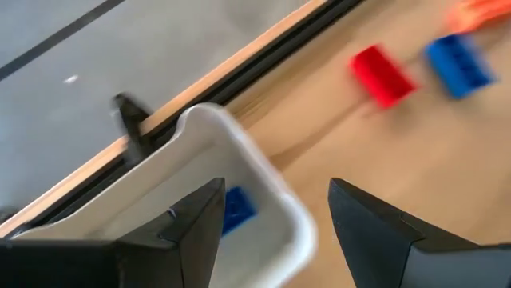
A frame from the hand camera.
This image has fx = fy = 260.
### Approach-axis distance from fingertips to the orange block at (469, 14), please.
0.214 m

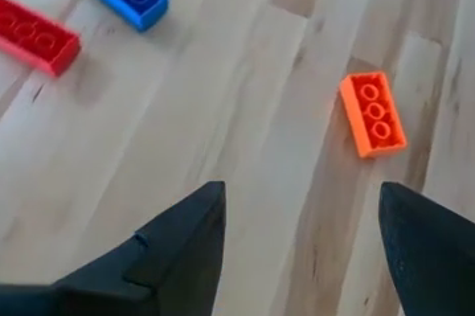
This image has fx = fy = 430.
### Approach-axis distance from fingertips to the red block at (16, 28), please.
0.213 m

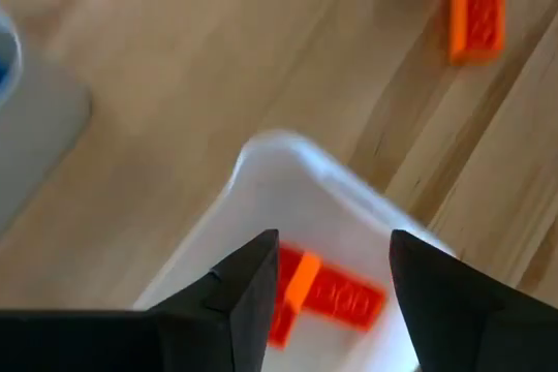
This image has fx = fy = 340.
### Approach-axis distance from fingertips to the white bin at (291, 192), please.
0.138 m

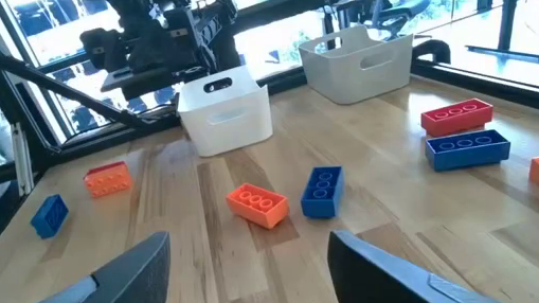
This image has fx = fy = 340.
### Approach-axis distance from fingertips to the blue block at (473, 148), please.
0.226 m

